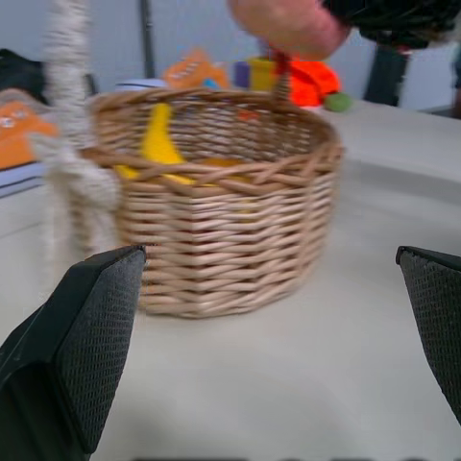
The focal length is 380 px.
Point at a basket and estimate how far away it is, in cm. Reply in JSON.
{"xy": [234, 237], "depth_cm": 21.2}
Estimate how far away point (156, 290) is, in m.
0.225
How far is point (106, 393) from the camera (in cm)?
7.5
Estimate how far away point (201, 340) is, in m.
0.219
